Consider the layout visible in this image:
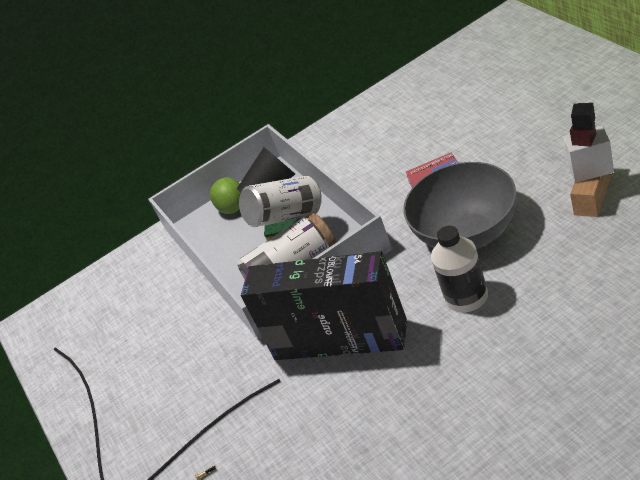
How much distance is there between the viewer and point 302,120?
126.13 inches

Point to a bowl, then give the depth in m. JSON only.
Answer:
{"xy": [462, 202], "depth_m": 1.580}

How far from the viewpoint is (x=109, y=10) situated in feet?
13.967

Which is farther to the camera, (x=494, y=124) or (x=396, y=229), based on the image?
(x=494, y=124)

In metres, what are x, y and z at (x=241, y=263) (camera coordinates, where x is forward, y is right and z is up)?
(1.533, -0.123, -0.037)

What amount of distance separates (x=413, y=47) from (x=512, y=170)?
1.781 m

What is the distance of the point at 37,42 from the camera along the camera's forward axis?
4.246 meters

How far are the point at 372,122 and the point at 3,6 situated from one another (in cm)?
336.0

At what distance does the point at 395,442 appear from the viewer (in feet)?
4.268

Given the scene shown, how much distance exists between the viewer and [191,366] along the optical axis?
4.980 ft

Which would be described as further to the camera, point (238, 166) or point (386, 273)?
point (238, 166)

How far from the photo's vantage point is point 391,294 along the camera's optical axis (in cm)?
137.8

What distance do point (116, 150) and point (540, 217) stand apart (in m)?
2.191

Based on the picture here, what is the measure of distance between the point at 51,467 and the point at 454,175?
4.639 ft

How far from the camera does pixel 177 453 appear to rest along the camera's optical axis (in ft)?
4.577

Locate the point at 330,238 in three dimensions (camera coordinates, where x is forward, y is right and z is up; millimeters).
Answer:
(1548, 17, 2)

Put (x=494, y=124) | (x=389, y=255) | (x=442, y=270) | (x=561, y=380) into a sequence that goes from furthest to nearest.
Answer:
(x=494, y=124)
(x=389, y=255)
(x=442, y=270)
(x=561, y=380)

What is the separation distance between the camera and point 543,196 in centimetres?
155.1

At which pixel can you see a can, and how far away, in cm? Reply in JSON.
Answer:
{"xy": [279, 201], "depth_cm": 152.9}
